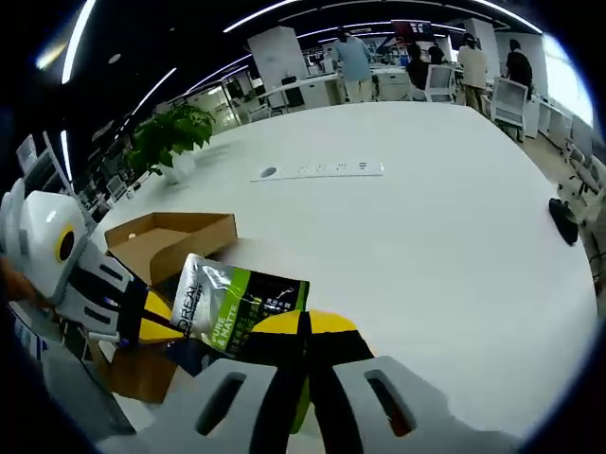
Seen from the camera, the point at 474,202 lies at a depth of 22.0 cm.
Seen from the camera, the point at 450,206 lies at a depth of 23.2 cm.
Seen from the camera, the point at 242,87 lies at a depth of 472.7 cm.
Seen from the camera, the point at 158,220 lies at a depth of 38.4 cm.
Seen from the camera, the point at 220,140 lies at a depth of 91.6 cm.
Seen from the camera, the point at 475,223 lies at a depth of 19.8 cm.
